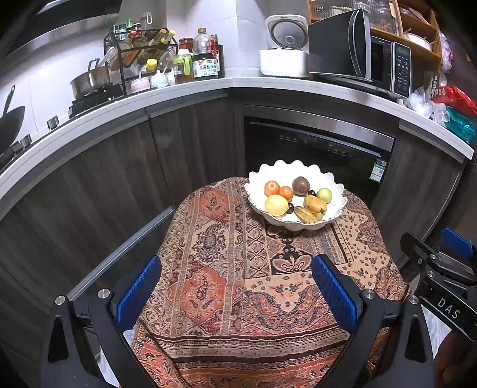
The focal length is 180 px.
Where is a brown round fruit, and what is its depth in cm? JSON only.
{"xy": [300, 185], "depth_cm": 51.4}
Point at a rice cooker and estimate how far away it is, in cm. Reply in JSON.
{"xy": [285, 48], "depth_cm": 62.1}
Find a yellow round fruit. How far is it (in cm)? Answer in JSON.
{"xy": [276, 204], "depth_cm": 45.5}
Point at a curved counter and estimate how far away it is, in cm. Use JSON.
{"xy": [179, 89], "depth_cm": 44.3}
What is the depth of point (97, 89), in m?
0.412
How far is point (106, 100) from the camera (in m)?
0.464
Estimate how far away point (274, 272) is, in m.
0.363
